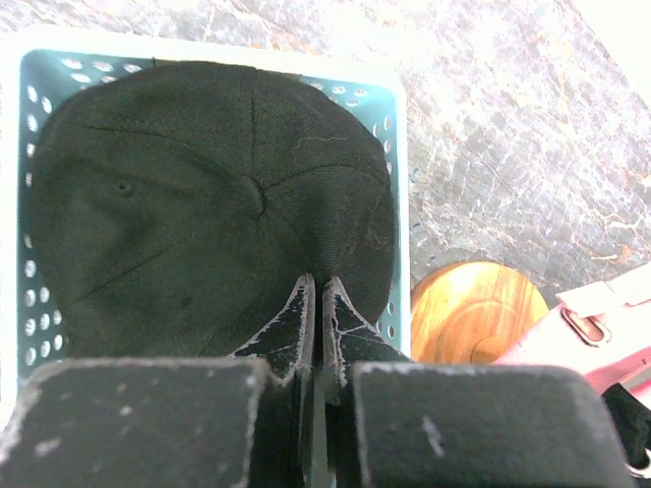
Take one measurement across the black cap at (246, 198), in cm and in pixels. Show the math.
Actual span: about 16.3 cm
Edge pixels: (34, 244), (386, 168)
Span in the image = sqrt((386 - 34)^2 + (244 - 168)^2) = 360 px
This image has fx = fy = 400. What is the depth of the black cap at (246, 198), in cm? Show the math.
Depth = focal length * actual span / span in the image = 400 * 16.3 / 360 = 18.1 cm
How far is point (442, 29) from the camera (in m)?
0.346
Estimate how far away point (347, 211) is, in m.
0.151
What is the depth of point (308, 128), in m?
0.161
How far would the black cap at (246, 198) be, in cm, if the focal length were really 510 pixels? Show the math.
Depth = focal length * actual span / span in the image = 510 * 16.3 / 360 = 23.1 cm
